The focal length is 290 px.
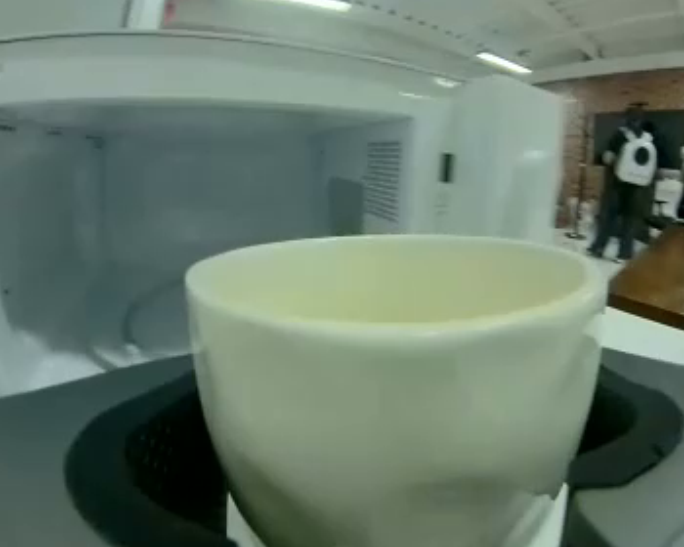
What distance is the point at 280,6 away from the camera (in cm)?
263.5

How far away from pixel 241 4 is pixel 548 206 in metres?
4.01

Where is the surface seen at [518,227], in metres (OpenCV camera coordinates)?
(0.137, -0.031, 0.202)

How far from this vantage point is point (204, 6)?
2406 millimetres

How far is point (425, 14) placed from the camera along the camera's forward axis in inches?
108.40

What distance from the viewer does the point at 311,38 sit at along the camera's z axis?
3.02 m

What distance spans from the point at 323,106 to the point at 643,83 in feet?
17.51

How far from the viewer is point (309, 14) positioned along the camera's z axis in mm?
2788

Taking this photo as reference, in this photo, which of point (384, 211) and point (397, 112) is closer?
point (397, 112)

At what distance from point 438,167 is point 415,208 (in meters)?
0.04

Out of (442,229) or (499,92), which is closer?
(499,92)

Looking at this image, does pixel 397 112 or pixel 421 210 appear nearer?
pixel 397 112

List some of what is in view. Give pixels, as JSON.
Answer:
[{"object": "cup", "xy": [393, 399]}]

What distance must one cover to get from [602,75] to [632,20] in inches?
51.38

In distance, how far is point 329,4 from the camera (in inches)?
82.02

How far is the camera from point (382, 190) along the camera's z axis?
0.765 feet

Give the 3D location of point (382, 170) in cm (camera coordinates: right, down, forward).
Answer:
(3.1, -8.2, 22.7)

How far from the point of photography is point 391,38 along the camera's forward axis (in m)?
3.26
